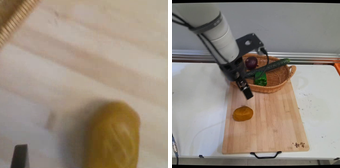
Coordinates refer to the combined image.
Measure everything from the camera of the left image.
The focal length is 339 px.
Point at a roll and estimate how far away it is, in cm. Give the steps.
Position in the image: (113, 147)
Endpoints: (84, 144), (139, 149)
Apparent size = sqrt((139 - 84)^2 + (149 - 144)^2) = 55 px
Physical size ≈ 4.9 cm
Depth = focal length * physical size / apparent size = 339 * 4.9 / 55 = 30.2 cm
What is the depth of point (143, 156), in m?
0.35
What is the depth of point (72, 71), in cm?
35.3
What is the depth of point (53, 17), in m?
0.35
